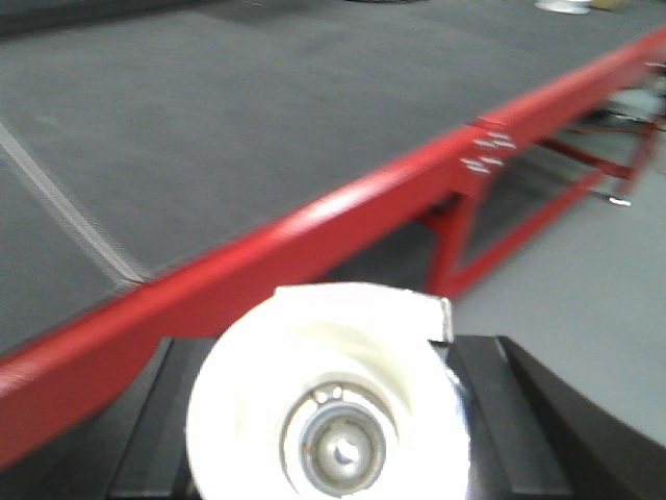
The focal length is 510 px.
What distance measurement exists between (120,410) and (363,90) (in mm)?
817

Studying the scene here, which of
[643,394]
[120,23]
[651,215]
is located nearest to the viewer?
[120,23]

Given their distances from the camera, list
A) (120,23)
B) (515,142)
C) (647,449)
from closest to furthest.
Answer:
1. (647,449)
2. (515,142)
3. (120,23)

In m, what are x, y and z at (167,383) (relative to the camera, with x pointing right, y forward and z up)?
(-0.032, 0.102, -0.030)

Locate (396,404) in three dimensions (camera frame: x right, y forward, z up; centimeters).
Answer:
(1.3, 10.4, -3.4)

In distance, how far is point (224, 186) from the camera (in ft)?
2.252

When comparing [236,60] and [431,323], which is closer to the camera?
[431,323]

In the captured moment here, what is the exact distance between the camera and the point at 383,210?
680 mm

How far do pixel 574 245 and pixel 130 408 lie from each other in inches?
84.30

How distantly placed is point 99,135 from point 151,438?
808 millimetres

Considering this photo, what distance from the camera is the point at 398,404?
0.104m

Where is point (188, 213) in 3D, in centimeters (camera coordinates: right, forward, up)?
(-17.6, 63.7, 2.5)

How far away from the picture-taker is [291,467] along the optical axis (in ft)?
0.314

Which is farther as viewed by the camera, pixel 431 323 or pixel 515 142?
pixel 515 142

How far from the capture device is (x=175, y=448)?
0.089 m

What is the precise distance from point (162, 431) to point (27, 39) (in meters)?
1.257

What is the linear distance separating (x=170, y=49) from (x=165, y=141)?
0.408 metres

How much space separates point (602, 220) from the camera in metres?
2.136

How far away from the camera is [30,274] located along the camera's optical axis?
51.2 cm

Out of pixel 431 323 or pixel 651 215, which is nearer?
pixel 431 323

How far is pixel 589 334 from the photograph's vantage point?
1658 millimetres

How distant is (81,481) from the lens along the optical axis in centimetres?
7.9
